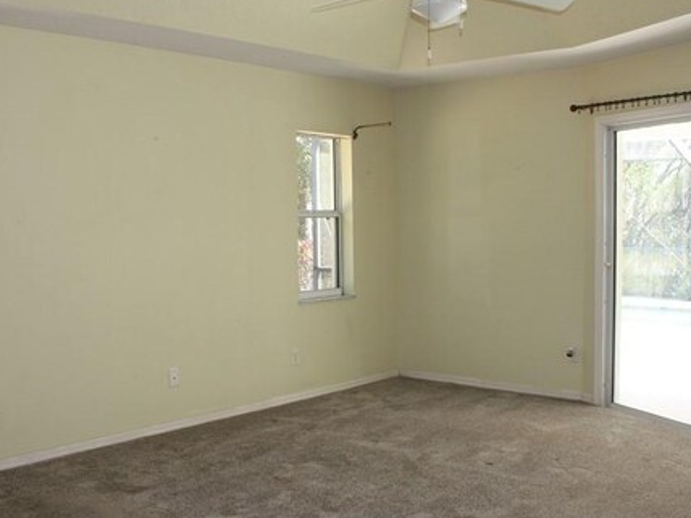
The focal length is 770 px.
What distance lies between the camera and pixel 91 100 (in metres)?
4.50

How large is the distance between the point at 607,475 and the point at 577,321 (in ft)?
5.85

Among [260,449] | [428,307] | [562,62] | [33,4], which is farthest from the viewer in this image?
[428,307]

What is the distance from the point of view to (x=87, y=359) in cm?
452

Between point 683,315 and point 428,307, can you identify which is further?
point 428,307

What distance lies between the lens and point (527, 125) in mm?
5885

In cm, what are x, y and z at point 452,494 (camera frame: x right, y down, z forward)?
(52, 115, 377)

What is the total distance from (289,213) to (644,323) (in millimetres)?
2626

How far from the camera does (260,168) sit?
5.51 metres

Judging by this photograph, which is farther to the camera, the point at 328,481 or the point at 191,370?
the point at 191,370

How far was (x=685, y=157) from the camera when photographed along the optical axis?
5.04 meters

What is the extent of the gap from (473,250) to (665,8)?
2400 mm

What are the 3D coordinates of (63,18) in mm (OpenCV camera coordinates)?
(-1494, -1276, 4030)

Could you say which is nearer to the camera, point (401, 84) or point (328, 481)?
point (328, 481)

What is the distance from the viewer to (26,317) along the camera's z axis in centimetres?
425

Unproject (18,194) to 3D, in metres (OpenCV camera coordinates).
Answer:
(-1.82, -0.36, 4.20)

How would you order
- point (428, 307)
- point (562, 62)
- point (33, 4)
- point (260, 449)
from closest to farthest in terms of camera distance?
1. point (33, 4)
2. point (260, 449)
3. point (562, 62)
4. point (428, 307)

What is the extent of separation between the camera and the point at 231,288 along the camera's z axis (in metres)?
5.33

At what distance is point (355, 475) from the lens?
13.3 feet

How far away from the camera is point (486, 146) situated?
6098 millimetres

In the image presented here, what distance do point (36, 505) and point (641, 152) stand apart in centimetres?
438

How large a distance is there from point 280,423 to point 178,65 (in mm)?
2449

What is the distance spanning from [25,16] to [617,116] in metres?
3.83
